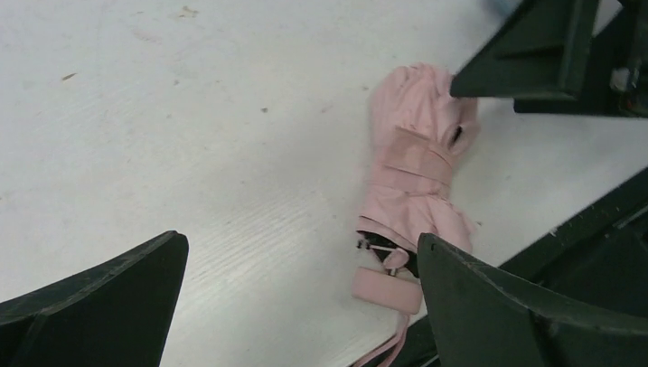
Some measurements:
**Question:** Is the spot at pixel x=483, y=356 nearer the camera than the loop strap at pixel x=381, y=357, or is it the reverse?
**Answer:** The spot at pixel x=483, y=356.

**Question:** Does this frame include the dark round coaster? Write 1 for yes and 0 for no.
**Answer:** 0

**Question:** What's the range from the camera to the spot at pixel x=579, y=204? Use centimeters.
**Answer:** 34.4cm.

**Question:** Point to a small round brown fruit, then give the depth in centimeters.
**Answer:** Small round brown fruit not visible.

